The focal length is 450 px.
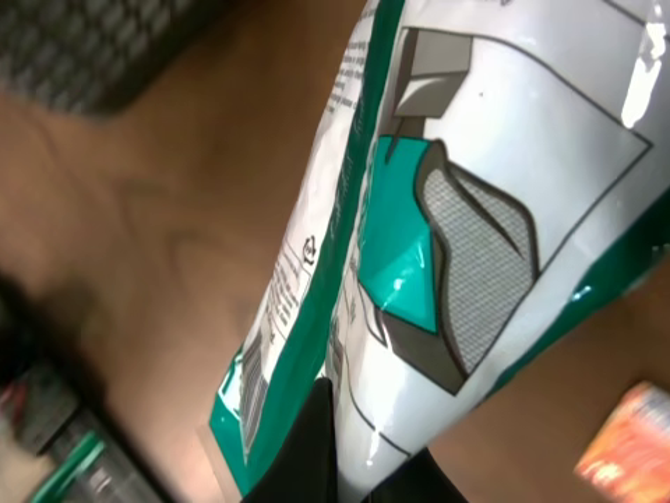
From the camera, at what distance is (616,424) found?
33.3 centimetres

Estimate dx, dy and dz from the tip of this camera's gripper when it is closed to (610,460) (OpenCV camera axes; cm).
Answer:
(20.4, 12.1, 23.5)

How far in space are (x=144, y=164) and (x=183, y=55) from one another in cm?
14.3

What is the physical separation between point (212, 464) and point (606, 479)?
32.6 centimetres

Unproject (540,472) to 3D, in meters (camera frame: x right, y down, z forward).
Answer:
(0.163, 0.175, 0.352)

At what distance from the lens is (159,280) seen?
0.475 m

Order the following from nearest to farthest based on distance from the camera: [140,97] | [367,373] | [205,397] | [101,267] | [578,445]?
[367,373]
[578,445]
[205,397]
[101,267]
[140,97]

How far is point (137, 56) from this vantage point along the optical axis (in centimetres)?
49.7

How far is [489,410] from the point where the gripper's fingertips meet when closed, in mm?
319

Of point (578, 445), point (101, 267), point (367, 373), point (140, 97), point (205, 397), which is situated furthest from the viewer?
point (140, 97)

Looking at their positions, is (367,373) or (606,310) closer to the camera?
(367,373)

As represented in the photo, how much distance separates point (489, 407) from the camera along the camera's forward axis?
1.222 ft

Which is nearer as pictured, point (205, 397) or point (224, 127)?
point (205, 397)

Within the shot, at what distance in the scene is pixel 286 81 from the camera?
49.9 cm

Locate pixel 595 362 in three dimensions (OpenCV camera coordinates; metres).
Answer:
(0.212, 0.090, 0.362)

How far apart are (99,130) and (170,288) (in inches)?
8.92

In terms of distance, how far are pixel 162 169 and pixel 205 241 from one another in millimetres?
105

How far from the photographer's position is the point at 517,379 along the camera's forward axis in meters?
0.373

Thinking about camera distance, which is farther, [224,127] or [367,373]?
[224,127]

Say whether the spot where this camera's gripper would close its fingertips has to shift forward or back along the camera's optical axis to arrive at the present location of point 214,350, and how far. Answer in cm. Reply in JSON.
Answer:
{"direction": "forward", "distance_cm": 34.6}

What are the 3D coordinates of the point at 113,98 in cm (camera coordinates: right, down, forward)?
(-25.2, -17.4, 51.7)

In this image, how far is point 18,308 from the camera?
50.3 cm

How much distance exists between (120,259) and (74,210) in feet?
0.303

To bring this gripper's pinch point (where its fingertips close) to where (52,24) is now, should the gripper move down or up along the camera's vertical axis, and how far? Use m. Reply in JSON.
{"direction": "up", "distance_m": 0.238}

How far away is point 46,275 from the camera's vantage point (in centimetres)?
51.0

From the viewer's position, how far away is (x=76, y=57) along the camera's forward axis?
44.6cm

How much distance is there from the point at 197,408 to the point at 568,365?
33.3 centimetres
